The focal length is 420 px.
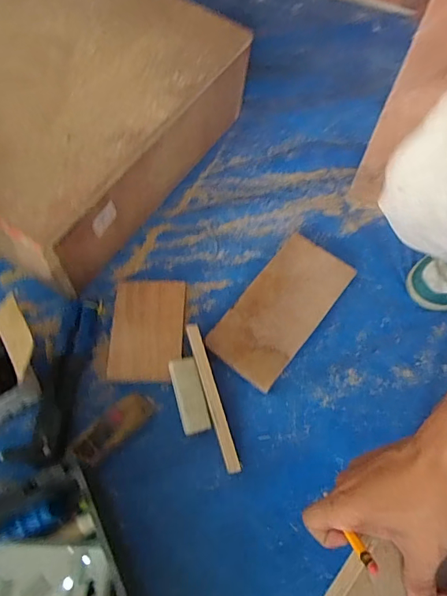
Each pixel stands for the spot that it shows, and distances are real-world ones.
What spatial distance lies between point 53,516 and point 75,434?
0.109m

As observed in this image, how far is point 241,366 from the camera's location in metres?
0.638

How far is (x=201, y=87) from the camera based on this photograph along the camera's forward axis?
68.0cm

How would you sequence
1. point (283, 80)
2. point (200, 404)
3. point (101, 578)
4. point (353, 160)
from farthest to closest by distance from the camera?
point (283, 80), point (353, 160), point (200, 404), point (101, 578)

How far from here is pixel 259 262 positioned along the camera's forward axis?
29.10 inches

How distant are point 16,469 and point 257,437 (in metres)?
0.334

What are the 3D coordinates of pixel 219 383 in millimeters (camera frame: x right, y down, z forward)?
(-6, 130, 634)

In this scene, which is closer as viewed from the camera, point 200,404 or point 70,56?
point 200,404

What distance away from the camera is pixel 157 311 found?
681mm

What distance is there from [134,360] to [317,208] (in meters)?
0.436

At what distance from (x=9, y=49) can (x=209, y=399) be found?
637 millimetres

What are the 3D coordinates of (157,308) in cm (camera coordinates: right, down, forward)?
(-10.8, 1.7, 68.3)

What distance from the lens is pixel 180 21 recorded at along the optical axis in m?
0.739

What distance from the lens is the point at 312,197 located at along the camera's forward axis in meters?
0.804

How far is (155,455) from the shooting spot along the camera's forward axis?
594 mm

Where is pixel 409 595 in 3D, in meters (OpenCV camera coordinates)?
(0.135, 0.216, 0.305)

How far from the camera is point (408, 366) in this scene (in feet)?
2.150

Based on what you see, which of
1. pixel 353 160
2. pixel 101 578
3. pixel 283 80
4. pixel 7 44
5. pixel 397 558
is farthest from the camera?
pixel 283 80

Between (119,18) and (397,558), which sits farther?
(119,18)

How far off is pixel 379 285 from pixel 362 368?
6.02 inches

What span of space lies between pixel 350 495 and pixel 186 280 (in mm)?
477

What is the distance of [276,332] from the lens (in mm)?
664

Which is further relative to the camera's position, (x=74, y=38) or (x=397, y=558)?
(x=74, y=38)
